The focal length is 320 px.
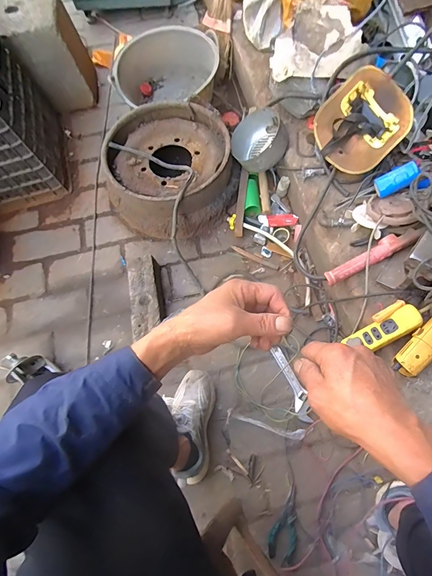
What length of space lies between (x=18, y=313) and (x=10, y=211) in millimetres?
410

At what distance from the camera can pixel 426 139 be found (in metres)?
0.885

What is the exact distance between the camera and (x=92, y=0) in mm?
1681

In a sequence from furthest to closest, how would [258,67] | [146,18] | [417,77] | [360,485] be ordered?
[146,18]
[258,67]
[417,77]
[360,485]

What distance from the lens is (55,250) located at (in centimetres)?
119.3

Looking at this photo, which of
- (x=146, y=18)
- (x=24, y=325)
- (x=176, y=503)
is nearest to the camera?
(x=176, y=503)

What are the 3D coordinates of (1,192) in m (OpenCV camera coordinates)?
(-0.707, -0.305, 1.248)

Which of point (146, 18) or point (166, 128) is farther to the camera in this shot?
point (146, 18)

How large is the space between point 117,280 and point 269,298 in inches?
32.88

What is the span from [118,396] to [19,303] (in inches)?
36.90

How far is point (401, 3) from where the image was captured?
0.994m

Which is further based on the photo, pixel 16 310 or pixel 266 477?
pixel 16 310

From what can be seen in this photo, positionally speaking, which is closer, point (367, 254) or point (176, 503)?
point (176, 503)

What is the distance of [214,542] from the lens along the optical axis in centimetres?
52.0

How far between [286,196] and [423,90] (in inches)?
18.04

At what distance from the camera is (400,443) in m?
0.212

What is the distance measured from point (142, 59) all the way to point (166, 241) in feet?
2.797

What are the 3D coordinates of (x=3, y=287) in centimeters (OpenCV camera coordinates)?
(-68.9, 1.5, 118.4)

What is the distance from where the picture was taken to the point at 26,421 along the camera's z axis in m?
0.324

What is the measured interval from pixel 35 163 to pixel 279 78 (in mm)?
802

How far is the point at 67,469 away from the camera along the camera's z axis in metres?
0.329

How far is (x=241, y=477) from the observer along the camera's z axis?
77.3cm

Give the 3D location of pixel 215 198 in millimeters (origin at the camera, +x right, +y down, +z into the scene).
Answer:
(12, -271, 1058)
